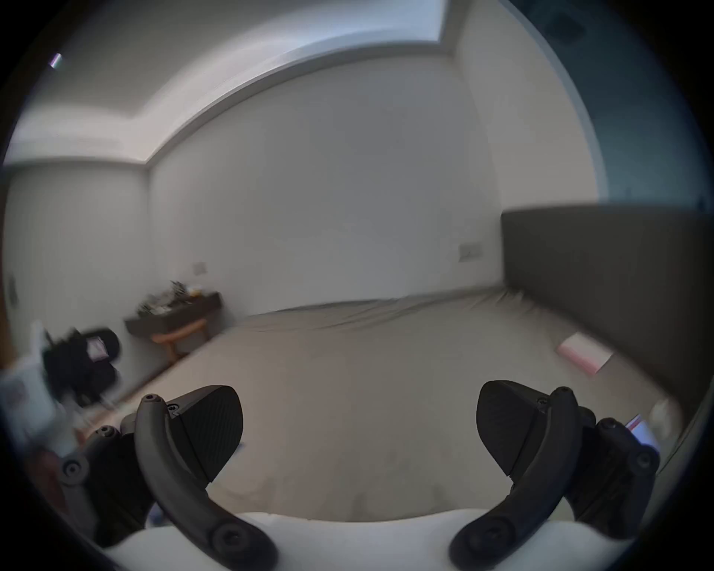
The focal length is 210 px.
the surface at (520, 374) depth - 483 millimeters
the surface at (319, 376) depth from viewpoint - 708 millimeters
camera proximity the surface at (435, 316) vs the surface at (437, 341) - The surface at (437, 341)
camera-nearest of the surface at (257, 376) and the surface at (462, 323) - The surface at (257, 376)
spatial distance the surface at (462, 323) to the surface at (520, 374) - 403 millimeters
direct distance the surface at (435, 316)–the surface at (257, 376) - 863 millimeters
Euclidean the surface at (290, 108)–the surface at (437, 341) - 1768 millimeters
